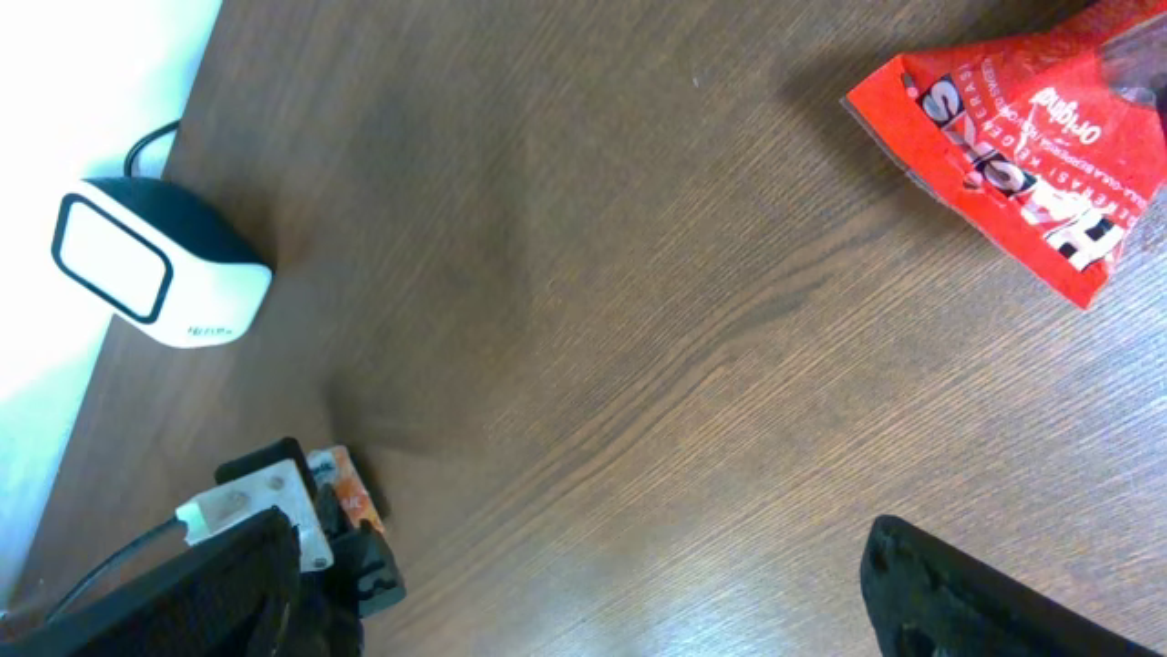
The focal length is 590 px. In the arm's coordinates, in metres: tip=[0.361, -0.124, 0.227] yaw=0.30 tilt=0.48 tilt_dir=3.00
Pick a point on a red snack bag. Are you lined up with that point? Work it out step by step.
Red snack bag: at (1014, 119)
Spot straight below the gripper: (776, 300)
Error right in the image ≈ 0.082 m
Error up in the image ≈ 0.079 m
Image right, in the arm's axes = (cos(yaw), sin(yaw)) = (cos(0.30), sin(0.30)) = (0.955, 0.296)
Image up, in the arm's axes = (-sin(yaw), cos(yaw)) = (-0.296, 0.955)
Move = error right · image right + error up · image up = 0.082 · (0.955, 0.296) + 0.079 · (-0.296, 0.955) = (0.055, 0.100) m
Goal = tip + move = (0.361, -0.124) + (0.055, 0.100) = (0.416, -0.024) m
Length of the move = √(0.055² + 0.100²) = 0.114 m
Lined up (within 0.02 m)? 0.114 ≥ 0.02, so no
